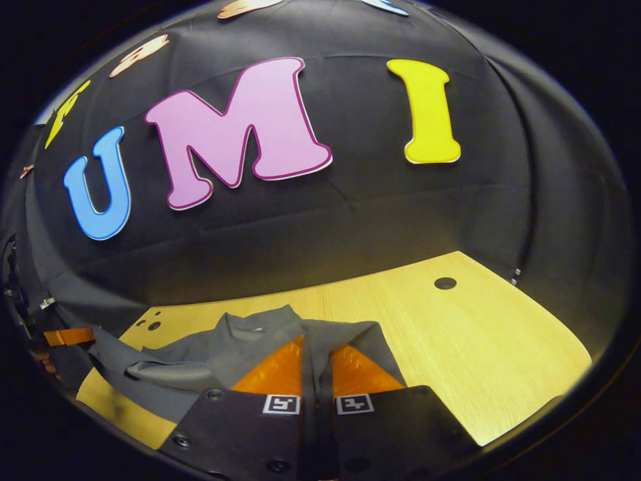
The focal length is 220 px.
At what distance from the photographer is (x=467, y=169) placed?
41.7 cm

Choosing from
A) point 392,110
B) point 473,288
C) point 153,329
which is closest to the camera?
point 392,110

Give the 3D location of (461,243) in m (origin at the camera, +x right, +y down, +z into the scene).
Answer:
(0.422, 0.007, 0.543)

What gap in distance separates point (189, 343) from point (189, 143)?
0.503 metres

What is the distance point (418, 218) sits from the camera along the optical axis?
1.573 ft

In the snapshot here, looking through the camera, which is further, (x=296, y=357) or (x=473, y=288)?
(x=473, y=288)

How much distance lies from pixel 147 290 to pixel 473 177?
1040 mm

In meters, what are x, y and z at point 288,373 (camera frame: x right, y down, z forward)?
(-0.016, 0.079, 0.091)

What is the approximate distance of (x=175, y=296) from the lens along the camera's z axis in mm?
546

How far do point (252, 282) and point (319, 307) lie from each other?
0.633ft

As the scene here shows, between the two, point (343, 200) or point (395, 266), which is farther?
point (395, 266)

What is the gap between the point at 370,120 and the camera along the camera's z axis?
34.5 centimetres

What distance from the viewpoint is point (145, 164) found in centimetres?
33.0

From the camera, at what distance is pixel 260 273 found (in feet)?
1.706

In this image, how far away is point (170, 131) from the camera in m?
0.306

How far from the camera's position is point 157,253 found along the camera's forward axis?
442 millimetres

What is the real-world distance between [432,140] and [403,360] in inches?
19.03
